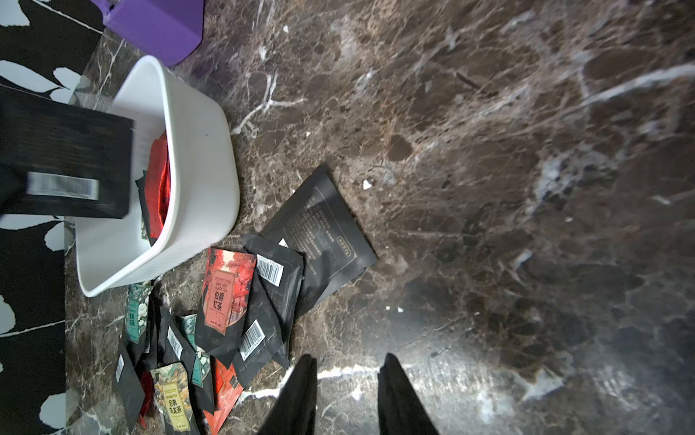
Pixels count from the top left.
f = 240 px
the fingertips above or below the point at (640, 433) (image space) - above
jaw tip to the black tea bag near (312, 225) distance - 10.5 centimeters
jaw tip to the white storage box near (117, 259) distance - 34.6 centimeters
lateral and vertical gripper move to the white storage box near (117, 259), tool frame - left: 28.1 centimeters / down: 8.2 centimeters
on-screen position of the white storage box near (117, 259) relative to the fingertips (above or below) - above
